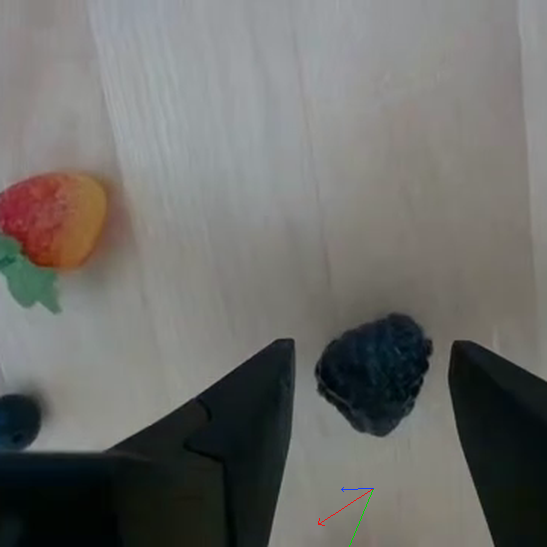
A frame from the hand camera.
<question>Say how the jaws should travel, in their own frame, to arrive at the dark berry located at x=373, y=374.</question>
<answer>0.0 cm to the right / 0.0 cm down / 0.4 cm back</answer>
